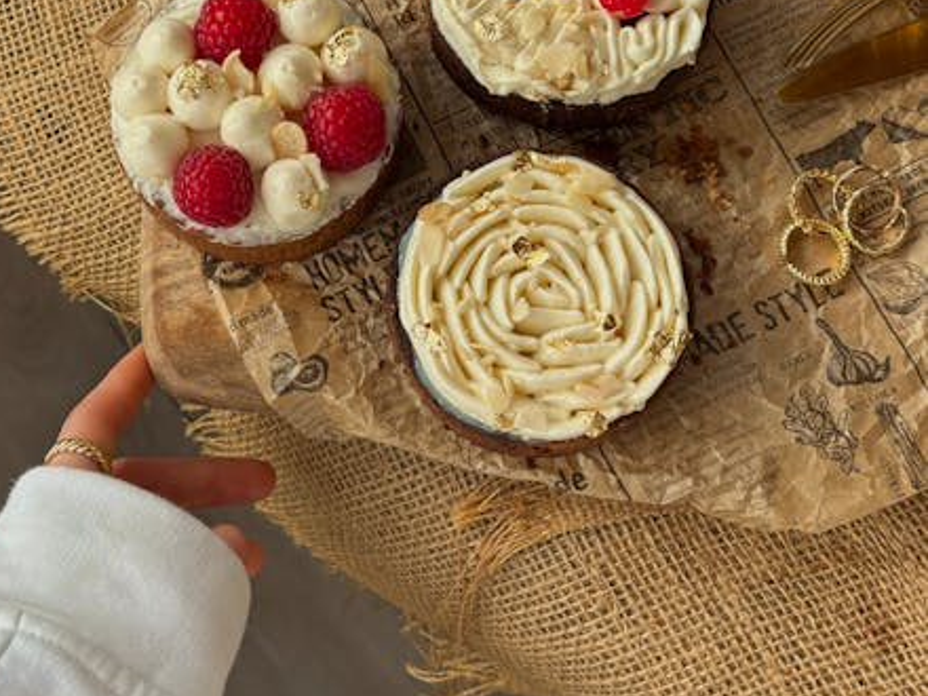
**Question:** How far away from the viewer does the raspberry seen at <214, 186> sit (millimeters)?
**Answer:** 597 millimeters

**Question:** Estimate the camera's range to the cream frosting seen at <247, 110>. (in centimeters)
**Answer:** 60.6 centimeters

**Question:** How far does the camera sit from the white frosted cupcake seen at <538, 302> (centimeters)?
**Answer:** 61.3 centimeters

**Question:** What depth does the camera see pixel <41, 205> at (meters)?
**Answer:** 0.691 meters

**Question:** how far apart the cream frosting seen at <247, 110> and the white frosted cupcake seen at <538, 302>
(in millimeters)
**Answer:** 93 millimeters

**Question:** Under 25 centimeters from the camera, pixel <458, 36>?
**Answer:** no

